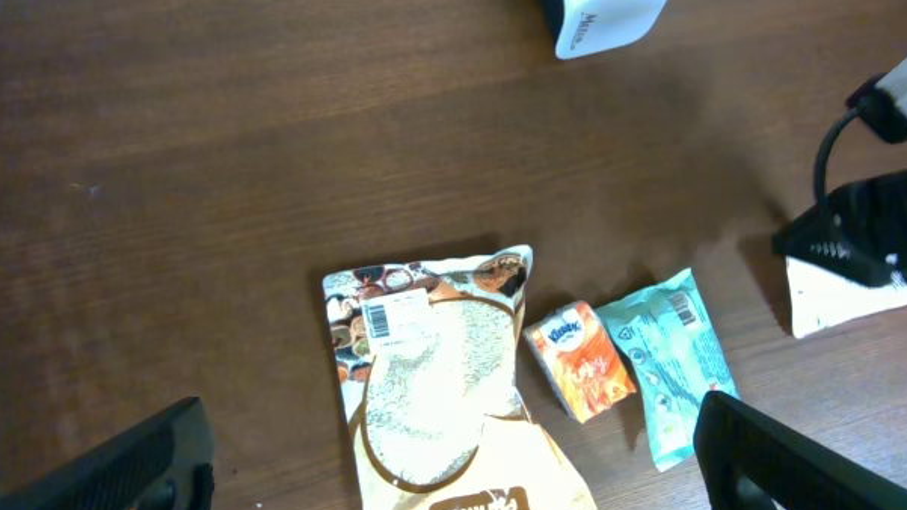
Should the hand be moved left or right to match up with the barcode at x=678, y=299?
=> right
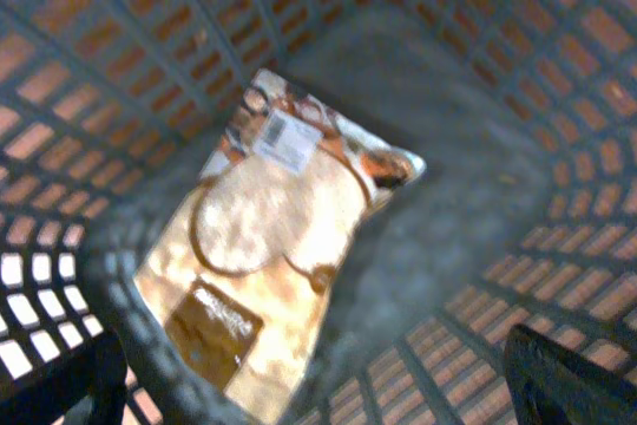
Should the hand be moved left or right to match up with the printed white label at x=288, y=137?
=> left
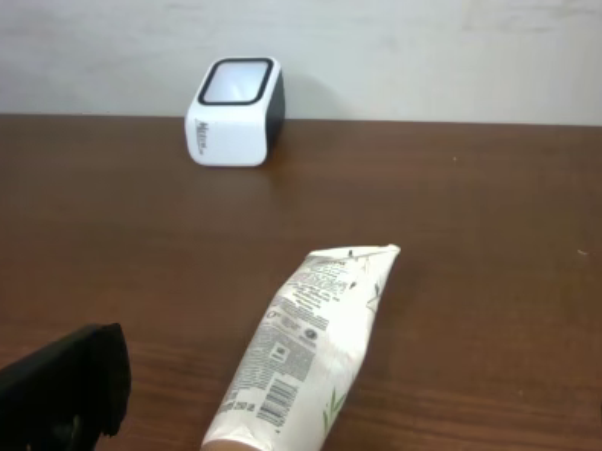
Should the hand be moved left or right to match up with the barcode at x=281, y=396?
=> left
